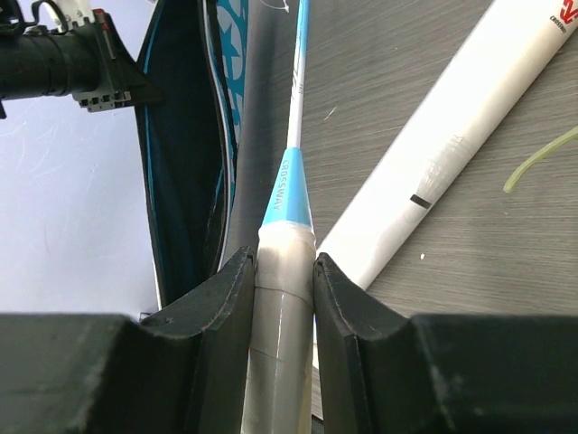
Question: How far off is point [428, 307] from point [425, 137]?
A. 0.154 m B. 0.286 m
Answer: A

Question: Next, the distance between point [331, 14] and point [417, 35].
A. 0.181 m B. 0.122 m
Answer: A

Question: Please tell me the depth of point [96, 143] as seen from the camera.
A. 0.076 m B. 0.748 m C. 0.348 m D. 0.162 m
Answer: B

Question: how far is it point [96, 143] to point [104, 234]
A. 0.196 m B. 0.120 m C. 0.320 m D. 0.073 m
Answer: A

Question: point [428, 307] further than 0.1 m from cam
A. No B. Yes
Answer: B

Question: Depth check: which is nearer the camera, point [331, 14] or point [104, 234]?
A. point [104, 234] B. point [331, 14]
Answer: B

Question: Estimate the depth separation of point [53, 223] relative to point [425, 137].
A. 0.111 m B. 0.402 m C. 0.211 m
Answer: B

